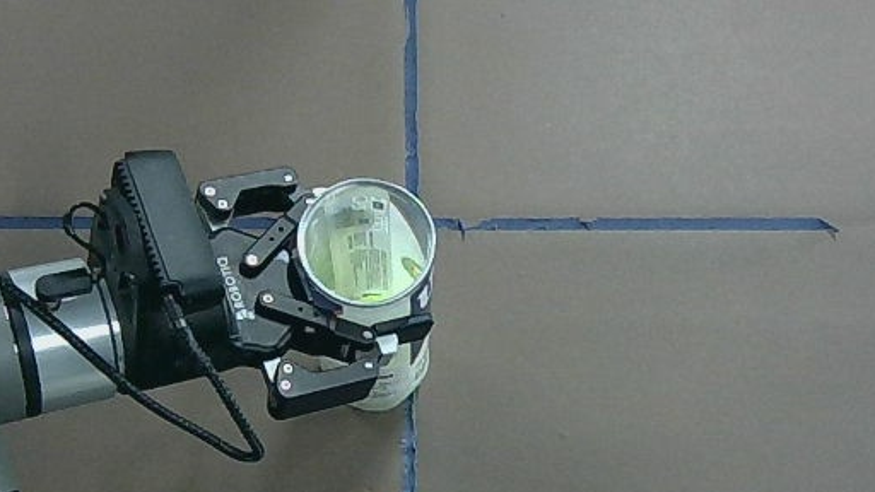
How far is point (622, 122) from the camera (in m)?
0.930
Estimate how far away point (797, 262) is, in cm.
89.1
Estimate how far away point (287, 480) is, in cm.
82.7
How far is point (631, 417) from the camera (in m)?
0.848
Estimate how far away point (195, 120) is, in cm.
93.1
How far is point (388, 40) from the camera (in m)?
0.950
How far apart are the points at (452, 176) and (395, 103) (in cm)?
7.9
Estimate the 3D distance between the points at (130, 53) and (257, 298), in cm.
39.0
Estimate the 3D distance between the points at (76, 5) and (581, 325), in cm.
48.7
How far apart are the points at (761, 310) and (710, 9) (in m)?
0.268
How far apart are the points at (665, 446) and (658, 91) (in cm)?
29.1
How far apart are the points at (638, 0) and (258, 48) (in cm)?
31.0
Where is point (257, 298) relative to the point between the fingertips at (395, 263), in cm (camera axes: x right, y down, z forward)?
-7.3, 2.3, -5.2
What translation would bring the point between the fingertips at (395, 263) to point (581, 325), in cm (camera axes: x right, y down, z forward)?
12.9, 3.0, 16.7
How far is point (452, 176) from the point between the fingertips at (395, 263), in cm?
23.0
